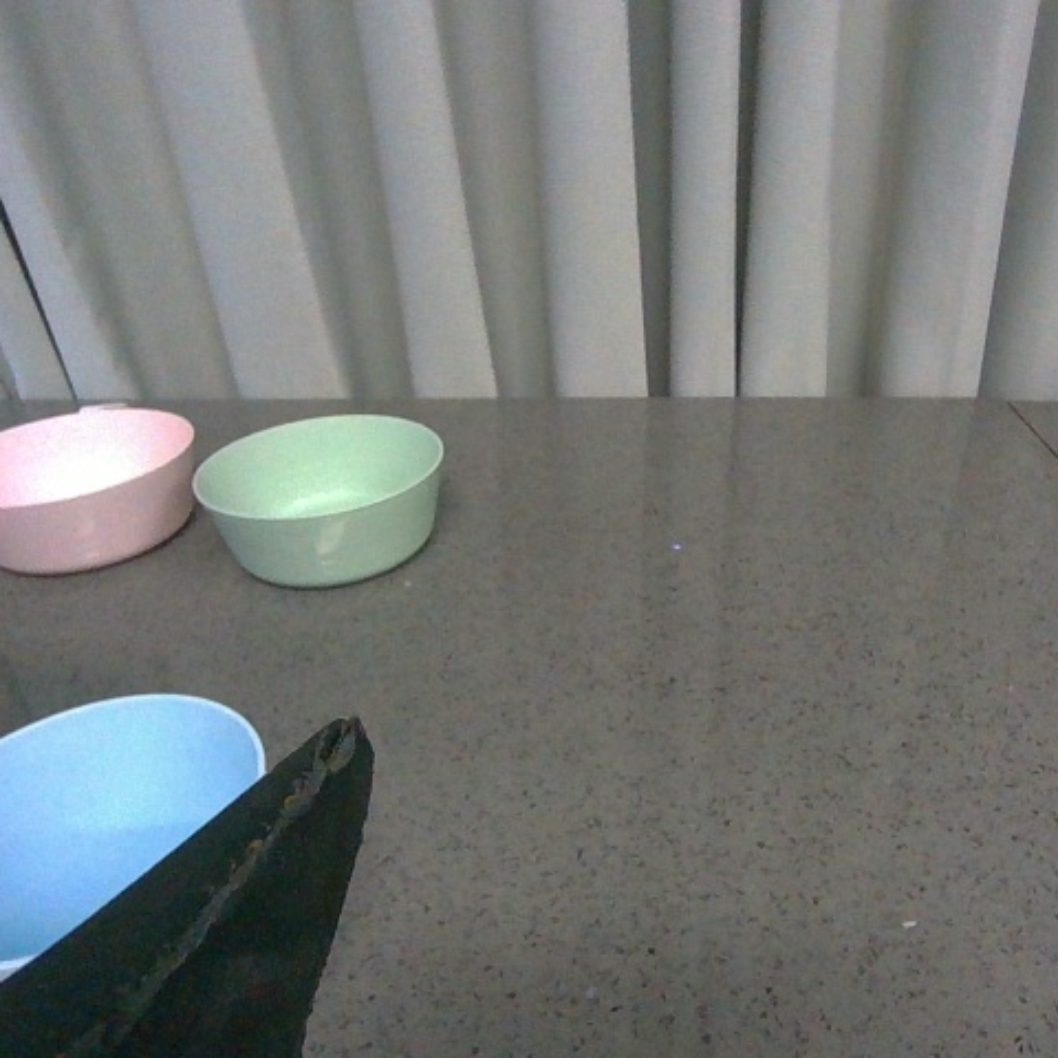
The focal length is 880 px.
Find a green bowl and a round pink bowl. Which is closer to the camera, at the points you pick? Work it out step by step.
Green bowl: at (327, 519), depth ~ 38.2 cm
Round pink bowl: at (126, 457), depth ~ 48.8 cm
Compare the depths: 38.2 < 48.8
Closer: green bowl
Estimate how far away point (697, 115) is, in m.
0.52
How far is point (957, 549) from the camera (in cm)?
43.8
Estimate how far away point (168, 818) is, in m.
0.23
